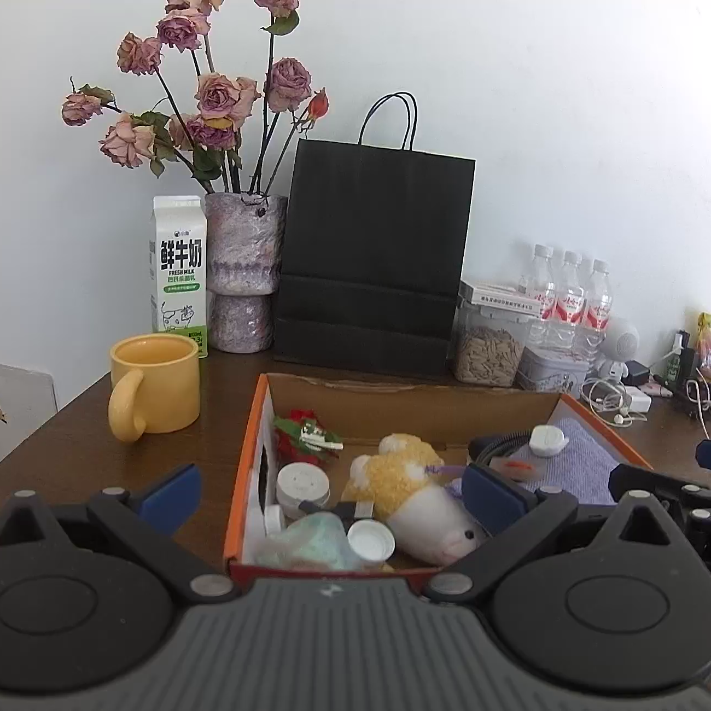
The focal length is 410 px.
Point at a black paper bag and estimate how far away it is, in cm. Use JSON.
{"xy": [378, 220], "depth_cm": 53.8}
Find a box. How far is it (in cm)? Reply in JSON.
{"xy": [363, 413], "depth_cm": 39.3}
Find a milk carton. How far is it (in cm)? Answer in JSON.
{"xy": [178, 250], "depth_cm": 50.7}
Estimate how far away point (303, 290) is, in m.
0.578
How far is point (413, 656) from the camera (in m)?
0.043
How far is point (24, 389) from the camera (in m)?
0.805
